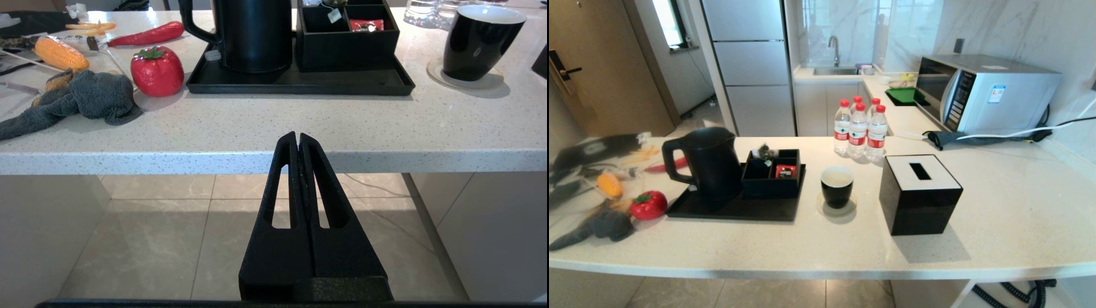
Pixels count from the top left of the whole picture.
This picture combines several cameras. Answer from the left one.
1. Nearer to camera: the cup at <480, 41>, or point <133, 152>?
point <133, 152>
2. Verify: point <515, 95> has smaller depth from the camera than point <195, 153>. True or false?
false
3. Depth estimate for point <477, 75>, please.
~45.3 centimetres
